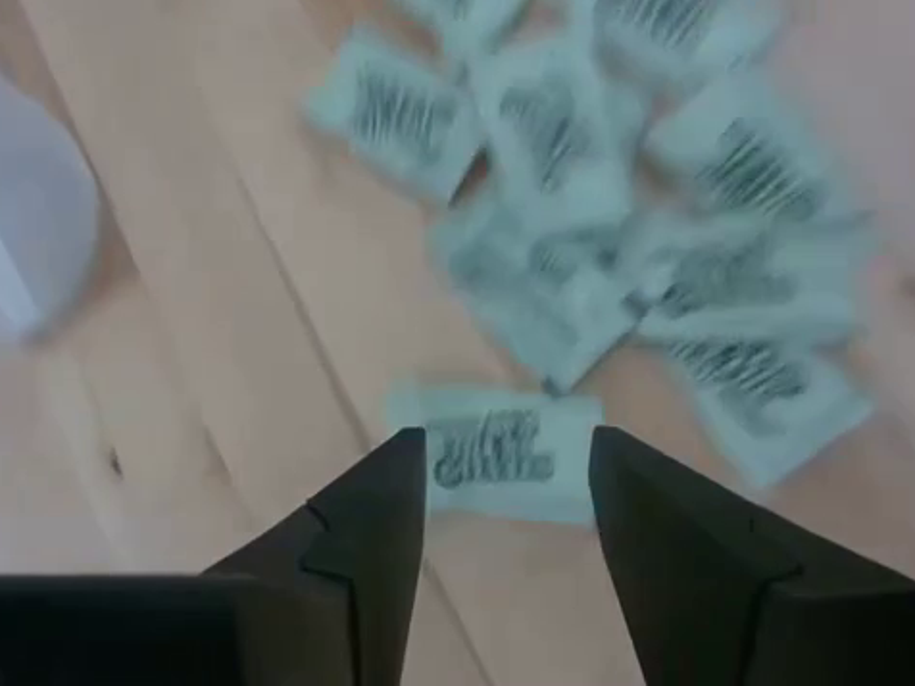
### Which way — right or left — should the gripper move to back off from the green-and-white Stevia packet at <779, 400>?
Left

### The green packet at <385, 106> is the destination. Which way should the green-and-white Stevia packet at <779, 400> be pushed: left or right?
Left

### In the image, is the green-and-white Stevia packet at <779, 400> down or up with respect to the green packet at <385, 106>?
Down

